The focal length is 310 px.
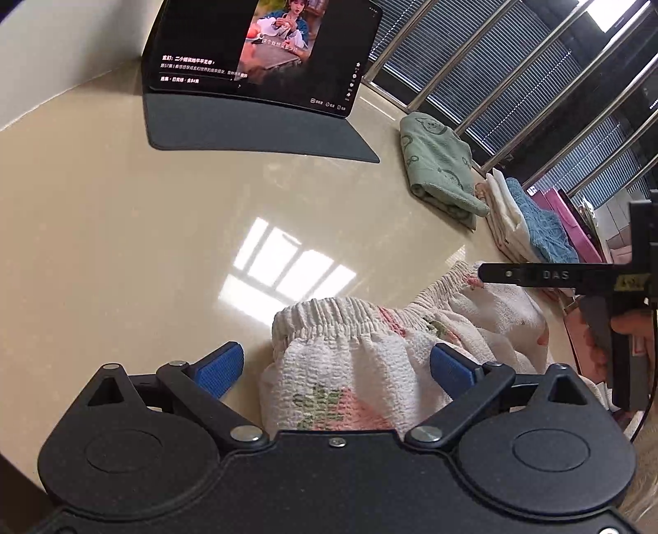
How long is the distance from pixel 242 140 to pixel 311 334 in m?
0.203

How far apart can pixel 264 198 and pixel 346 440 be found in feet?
0.681

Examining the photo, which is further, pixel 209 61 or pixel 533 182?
pixel 533 182

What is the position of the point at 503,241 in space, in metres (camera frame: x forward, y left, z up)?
(0.479, -0.286, 0.053)

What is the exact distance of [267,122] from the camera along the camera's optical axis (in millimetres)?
298

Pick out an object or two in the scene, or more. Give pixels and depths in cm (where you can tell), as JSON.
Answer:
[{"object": "gathered elastic waistband", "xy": [329, 316], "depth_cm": 15.5}, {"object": "white floral garment", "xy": [350, 370]}]

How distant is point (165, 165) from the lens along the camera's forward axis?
195mm

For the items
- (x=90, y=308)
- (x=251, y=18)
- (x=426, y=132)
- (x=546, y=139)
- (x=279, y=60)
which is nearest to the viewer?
(x=90, y=308)

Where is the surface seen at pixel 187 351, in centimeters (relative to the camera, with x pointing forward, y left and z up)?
(14.1, 7.8, -4.1)

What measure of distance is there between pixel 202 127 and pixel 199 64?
0.278 feet

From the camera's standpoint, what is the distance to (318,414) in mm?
128

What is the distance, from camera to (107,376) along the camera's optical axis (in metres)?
0.072

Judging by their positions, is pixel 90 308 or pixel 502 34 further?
pixel 502 34

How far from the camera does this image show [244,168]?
0.790 ft

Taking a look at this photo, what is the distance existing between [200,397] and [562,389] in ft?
0.359

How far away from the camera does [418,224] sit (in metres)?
0.354

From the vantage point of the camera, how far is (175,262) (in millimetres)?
163

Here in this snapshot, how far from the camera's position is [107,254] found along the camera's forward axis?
0.138 metres
